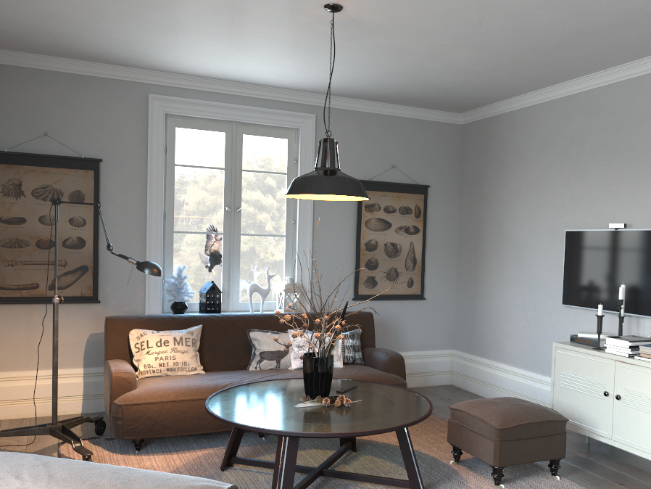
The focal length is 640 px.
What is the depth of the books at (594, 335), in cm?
454.7
